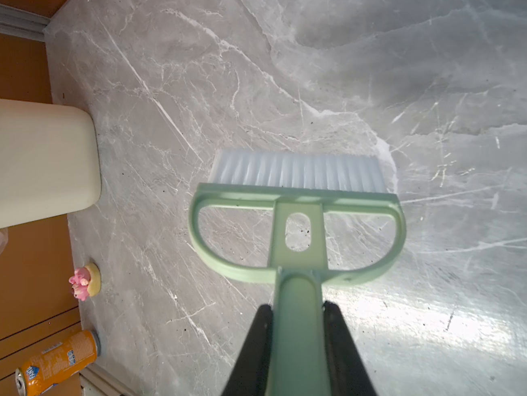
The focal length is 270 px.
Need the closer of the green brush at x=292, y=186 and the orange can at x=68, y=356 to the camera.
The green brush.
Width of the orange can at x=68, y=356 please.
6 cm.
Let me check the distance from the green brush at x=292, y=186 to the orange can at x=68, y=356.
68 cm.
